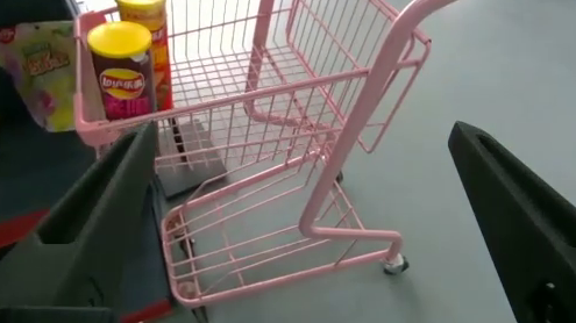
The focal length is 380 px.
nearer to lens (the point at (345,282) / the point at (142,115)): The point at (142,115)
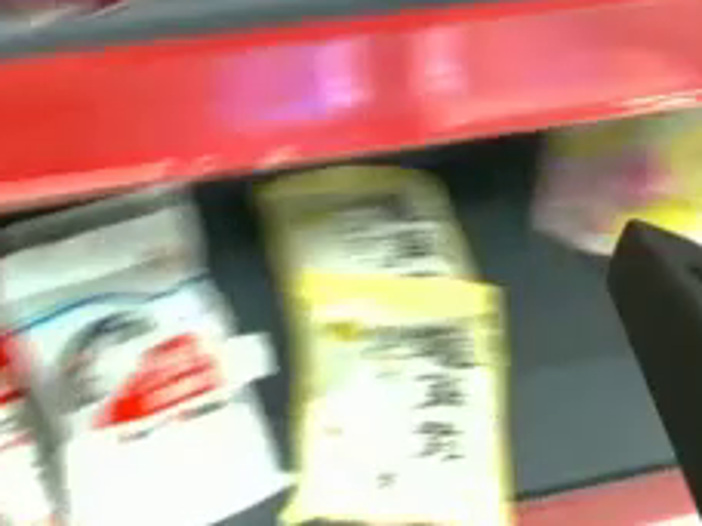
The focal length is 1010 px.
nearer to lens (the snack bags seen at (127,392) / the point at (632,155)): The snack bags seen at (127,392)
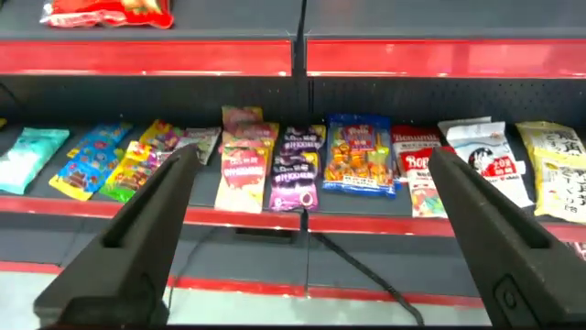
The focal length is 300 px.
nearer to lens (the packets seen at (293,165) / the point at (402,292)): The packets seen at (293,165)
